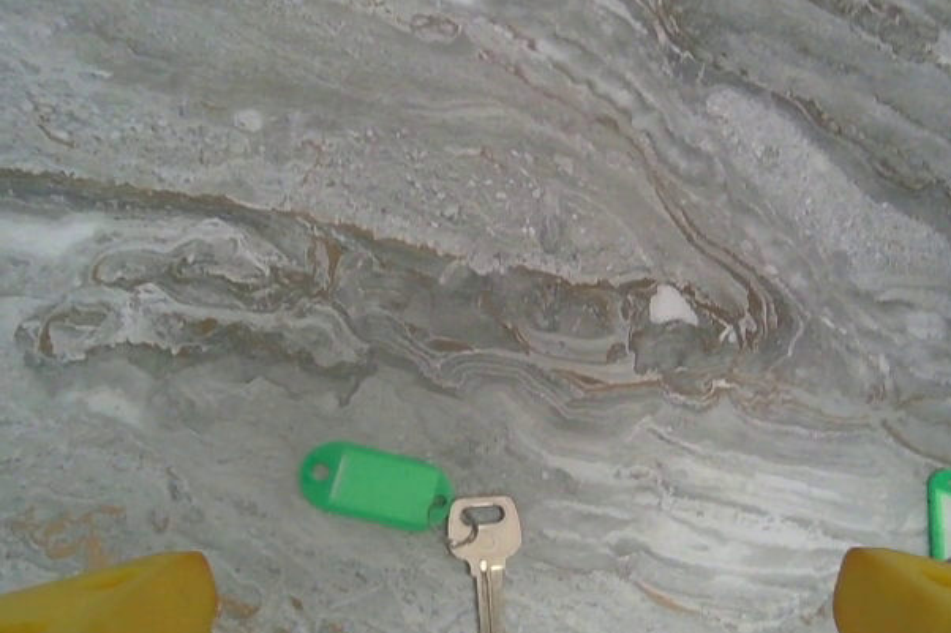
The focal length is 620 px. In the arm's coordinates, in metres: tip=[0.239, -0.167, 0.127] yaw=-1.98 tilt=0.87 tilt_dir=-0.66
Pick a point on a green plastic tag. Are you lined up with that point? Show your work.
Green plastic tag: at (349, 479)
Spot straight below the gripper: (419, 598)
Gap right in the image ~ -0.025 m
Gap up in the image ~ 0.035 m
Image right, in the arm's axes = (cos(yaw), sin(yaw)) = (cos(-1.98), sin(-1.98)) = (-0.398, -0.917)
Image up, in the arm's axes = (-sin(yaw), cos(yaw)) = (0.917, -0.398)
Move = gap right * image right + gap up * image up = -0.025 * (-0.398, -0.917) + 0.035 * (0.917, -0.398) = (0.042, 0.009) m
Target = tip + move = (0.239, -0.167) + (0.042, 0.009) = (0.281, -0.158) m
Distance to move = sqrt(0.042**2 + 0.009**2) = 0.043 m
Lined up (within 0.02 m)? 0.043 >= 0.02, so no
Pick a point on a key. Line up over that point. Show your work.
Key: at (482, 528)
Spot straight below the gripper: (419, 598)
Gap right in the image ~ 0.019 m
Gap up in the image ~ 0.021 m
Image right, in the arm's axes = (cos(yaw), sin(yaw)) = (cos(-1.98), sin(-1.98)) = (-0.398, -0.917)
Image up, in the arm's axes = (-sin(yaw), cos(yaw)) = (0.917, -0.398)
Move = gap right * image right + gap up * image up = 0.019 * (-0.398, -0.917) + 0.021 * (0.917, -0.398) = (0.012, -0.026) m
Target = tip + move = (0.239, -0.167) + (0.012, -0.026) = (0.251, -0.193) m
Distance to move = sqrt(0.012**2 + (-0.026)**2) = 0.029 m
Lined up before the move (within 0.02 m)? 0.029 >= 0.02, so no
